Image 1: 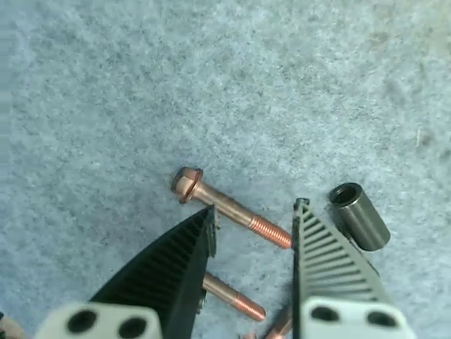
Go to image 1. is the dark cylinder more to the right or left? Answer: right
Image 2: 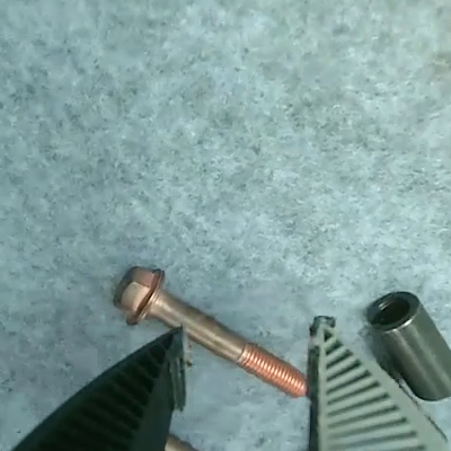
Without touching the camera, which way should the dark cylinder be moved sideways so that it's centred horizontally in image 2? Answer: left
